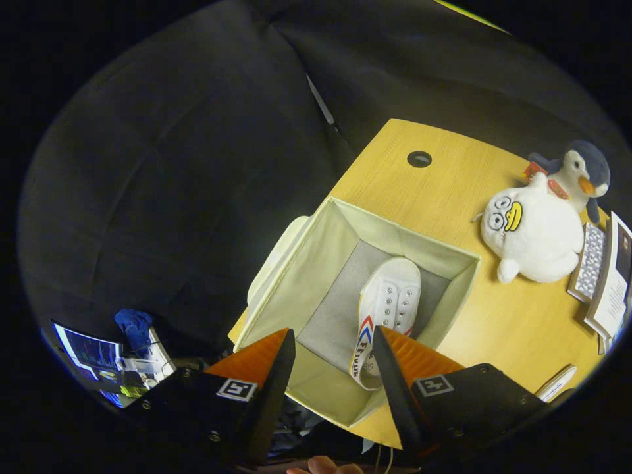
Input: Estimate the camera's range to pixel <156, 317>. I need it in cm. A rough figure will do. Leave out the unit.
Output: 73
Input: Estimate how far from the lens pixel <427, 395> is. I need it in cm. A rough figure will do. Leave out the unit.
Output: 5
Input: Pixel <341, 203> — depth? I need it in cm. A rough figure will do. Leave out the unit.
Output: 26
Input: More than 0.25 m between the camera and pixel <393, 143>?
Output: yes
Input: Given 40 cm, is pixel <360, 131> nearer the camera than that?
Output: no
